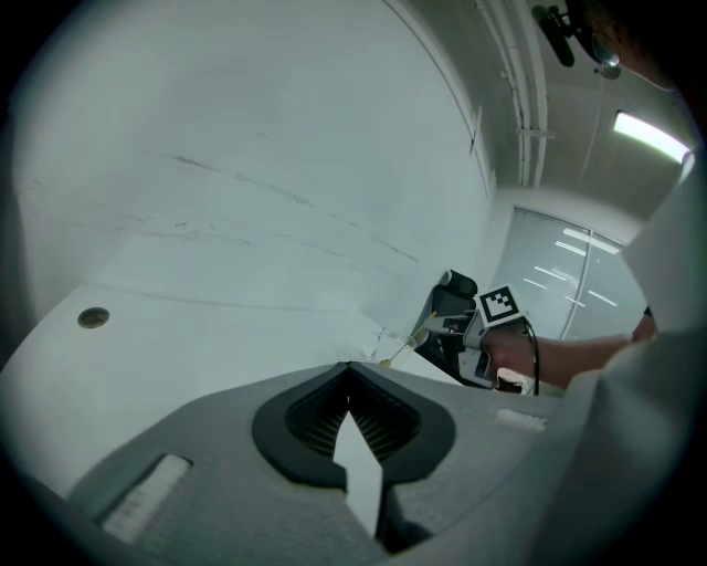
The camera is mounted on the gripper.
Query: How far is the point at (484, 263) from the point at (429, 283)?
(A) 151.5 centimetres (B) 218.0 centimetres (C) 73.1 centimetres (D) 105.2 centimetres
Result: A
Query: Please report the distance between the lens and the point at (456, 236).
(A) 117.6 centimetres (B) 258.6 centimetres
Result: A
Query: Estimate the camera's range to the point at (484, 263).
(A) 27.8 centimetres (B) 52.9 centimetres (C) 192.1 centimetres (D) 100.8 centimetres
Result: C
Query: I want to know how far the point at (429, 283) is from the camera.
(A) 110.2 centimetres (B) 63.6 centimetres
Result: A
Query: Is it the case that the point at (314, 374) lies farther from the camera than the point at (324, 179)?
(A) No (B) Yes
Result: A
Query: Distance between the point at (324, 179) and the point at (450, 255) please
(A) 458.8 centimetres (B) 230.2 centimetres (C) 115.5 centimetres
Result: C
